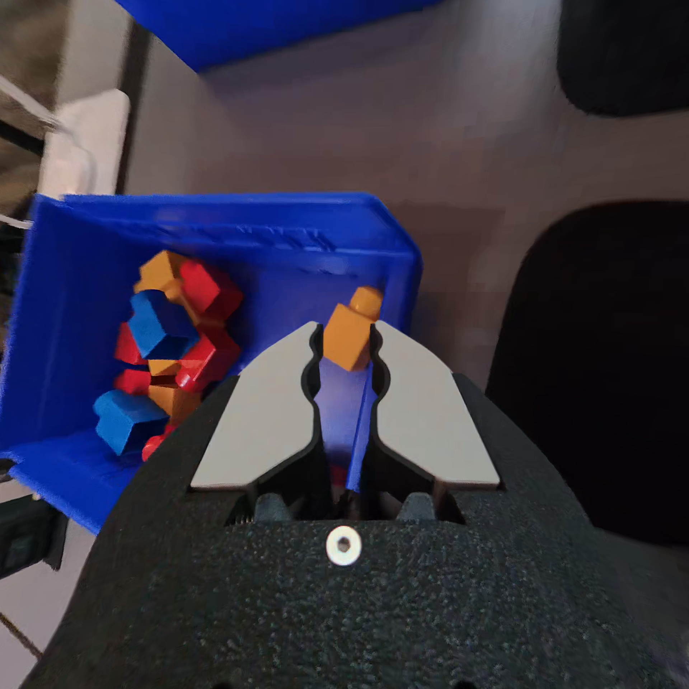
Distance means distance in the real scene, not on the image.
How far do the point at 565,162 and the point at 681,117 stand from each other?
0.185ft

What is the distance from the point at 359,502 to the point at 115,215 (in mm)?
265

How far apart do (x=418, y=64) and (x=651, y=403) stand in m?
0.280

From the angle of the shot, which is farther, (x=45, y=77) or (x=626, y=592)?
(x=45, y=77)

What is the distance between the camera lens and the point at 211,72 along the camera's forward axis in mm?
309

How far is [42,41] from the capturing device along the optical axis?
1.873m

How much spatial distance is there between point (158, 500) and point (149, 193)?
390 millimetres

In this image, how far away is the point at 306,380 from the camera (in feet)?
0.315

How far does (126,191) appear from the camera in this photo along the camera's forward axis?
350 mm

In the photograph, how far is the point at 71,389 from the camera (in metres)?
0.261

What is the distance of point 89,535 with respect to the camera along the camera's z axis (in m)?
0.337

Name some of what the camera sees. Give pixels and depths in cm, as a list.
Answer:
- orange block (348,335): 19.6 cm
- grey table (373,141): 23.6 cm
- blue bin (406,261): 16.8 cm

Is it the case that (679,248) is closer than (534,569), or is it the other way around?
(534,569)

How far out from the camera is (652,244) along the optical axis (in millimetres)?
154

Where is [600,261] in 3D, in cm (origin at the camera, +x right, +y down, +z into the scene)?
(14.3, -4.7, 16.1)

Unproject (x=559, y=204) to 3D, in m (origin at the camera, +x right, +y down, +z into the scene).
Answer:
(0.138, -0.090, 0.185)

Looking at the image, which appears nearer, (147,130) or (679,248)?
(679,248)

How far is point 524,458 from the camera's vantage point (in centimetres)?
6.8
